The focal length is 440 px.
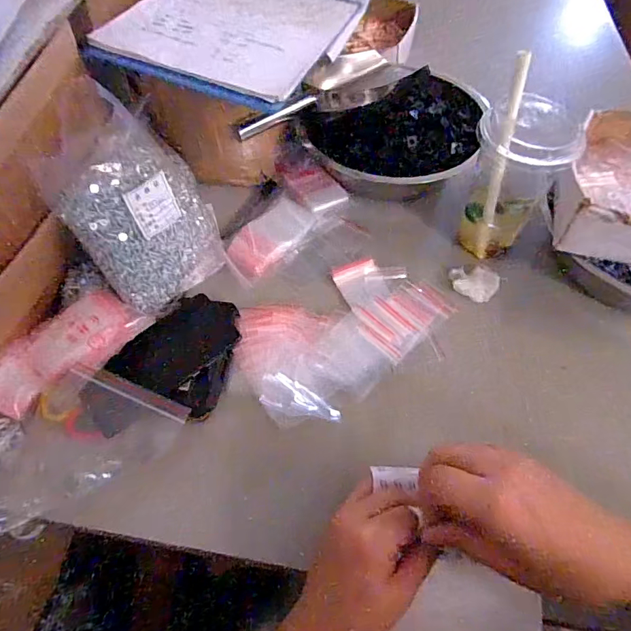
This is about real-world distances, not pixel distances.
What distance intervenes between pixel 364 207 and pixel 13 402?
0.427 meters

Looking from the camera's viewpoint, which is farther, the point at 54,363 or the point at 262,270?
the point at 262,270

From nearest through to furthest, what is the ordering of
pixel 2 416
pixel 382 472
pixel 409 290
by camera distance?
1. pixel 382 472
2. pixel 2 416
3. pixel 409 290

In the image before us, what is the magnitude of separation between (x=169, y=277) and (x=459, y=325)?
1.013 feet

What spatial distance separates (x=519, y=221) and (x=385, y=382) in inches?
9.18

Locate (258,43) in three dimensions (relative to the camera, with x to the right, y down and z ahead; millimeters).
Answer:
(-62, -299, 470)

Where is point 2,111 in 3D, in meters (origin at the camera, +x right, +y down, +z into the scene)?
(-0.252, -0.164, 0.345)

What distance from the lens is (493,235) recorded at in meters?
0.495

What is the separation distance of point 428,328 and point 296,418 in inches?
6.63

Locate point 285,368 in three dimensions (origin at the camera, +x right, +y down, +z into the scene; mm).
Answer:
(-29, 51, 434)

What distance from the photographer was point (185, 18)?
0.474 meters

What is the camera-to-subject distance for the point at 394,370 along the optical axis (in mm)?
448

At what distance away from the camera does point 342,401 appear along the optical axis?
42.5cm

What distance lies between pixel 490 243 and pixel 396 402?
0.214 meters

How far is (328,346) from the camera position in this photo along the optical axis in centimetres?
45.2

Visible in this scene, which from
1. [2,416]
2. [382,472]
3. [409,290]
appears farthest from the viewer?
[409,290]

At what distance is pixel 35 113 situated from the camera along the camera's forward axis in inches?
14.38

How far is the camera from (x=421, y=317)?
475 mm

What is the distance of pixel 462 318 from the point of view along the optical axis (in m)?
0.481

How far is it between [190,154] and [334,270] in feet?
0.775

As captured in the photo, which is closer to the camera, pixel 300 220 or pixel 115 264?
pixel 115 264

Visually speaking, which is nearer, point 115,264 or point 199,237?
point 115,264

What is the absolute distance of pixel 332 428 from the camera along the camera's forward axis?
16.24 inches
